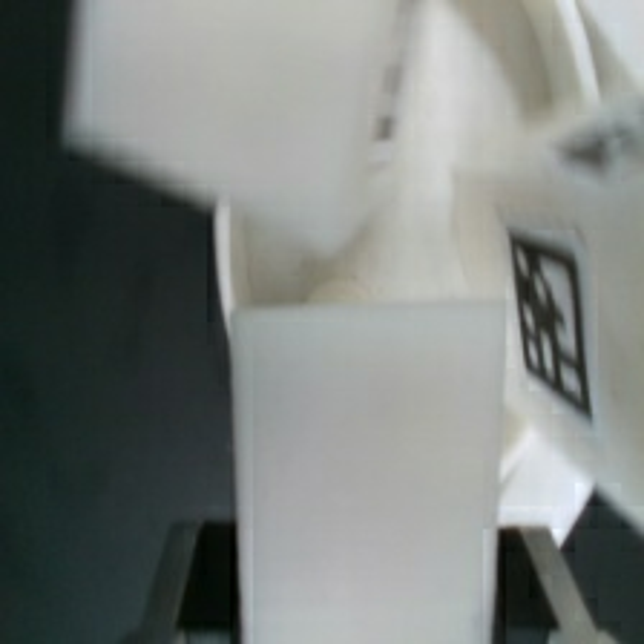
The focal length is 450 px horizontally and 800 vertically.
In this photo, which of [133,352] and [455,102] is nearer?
[455,102]

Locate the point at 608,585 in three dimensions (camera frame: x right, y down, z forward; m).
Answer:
(0.105, 0.056, 0.170)

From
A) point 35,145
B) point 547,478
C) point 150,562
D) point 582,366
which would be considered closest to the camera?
point 582,366

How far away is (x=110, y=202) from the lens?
0.154 metres

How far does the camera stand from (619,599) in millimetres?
171

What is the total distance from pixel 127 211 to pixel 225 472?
0.205ft

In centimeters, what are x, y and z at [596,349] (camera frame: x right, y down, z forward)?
(4.6, 0.3, 7.8)

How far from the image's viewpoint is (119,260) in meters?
0.157

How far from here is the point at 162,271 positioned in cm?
15.7

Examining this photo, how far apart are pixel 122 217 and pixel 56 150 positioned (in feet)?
0.079

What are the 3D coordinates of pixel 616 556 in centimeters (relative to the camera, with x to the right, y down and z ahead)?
(10.7, 5.0, 16.8)

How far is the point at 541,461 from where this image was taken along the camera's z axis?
0.130m

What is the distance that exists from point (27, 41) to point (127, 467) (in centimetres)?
8.8

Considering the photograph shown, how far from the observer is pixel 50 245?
157mm

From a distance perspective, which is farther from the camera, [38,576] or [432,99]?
[38,576]

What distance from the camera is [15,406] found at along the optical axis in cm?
16.8

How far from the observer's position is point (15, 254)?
0.519 ft

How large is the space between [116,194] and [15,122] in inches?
1.37

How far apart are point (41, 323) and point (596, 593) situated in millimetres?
211

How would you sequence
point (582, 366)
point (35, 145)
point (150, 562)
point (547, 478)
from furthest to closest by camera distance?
point (150, 562) > point (35, 145) > point (547, 478) > point (582, 366)

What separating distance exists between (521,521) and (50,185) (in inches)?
6.38

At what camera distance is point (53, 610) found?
18.3 cm

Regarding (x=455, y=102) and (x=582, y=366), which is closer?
(x=582, y=366)
